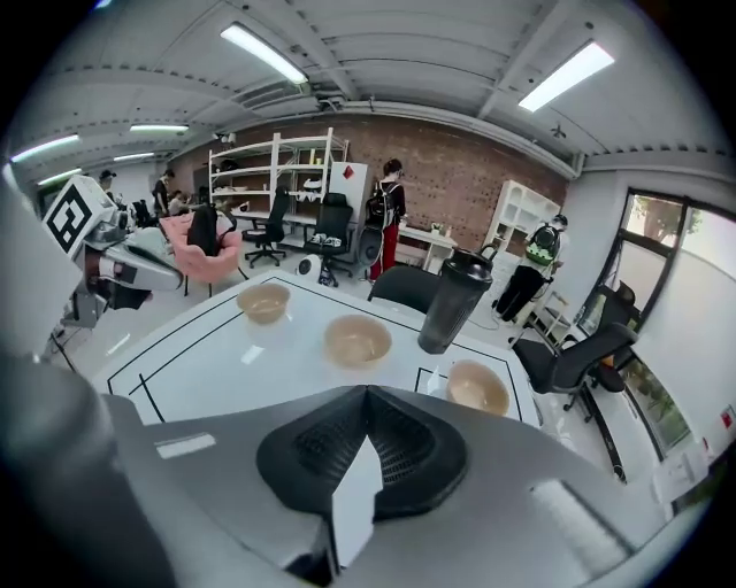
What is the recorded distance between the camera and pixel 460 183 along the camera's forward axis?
7.475 ft

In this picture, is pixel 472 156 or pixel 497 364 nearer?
pixel 497 364

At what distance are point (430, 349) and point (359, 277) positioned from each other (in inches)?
86.98

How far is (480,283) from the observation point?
24.4cm

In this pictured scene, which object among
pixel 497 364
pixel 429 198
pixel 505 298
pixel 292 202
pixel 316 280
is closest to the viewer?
pixel 497 364

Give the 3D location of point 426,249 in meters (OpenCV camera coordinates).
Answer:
(1.023, -0.847, 2.882)

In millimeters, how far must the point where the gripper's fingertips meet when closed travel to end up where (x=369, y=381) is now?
191

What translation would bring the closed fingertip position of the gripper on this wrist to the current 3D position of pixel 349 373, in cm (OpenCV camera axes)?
(-2.5, 7.7, 17.8)

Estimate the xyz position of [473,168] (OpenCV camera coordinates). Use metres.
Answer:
(1.664, -2.051, 2.102)

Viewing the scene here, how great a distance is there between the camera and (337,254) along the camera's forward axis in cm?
199.9

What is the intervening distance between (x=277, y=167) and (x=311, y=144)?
25.26 inches

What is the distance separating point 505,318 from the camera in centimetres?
210.9

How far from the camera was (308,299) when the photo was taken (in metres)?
0.45

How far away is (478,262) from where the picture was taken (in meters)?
0.25

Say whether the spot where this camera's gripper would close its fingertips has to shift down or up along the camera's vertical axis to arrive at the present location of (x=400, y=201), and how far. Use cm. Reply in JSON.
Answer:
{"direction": "up", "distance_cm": 110.2}

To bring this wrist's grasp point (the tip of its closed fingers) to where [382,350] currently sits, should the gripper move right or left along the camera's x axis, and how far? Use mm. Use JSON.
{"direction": "right", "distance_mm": 33}

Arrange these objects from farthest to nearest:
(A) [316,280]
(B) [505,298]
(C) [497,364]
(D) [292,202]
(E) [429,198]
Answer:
(D) [292,202], (E) [429,198], (B) [505,298], (A) [316,280], (C) [497,364]

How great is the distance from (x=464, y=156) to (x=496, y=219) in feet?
3.68

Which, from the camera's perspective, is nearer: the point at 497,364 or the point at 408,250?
the point at 497,364

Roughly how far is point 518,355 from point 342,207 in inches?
100.82

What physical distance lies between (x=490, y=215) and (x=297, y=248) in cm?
346.5

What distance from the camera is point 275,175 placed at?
227.2 cm

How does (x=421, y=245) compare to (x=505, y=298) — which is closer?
(x=505, y=298)

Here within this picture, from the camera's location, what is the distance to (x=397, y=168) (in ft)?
5.14

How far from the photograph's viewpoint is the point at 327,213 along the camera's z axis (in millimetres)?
2298

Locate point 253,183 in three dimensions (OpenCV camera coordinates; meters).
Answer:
(-2.358, -2.392, 2.828)

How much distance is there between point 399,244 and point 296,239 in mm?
1931
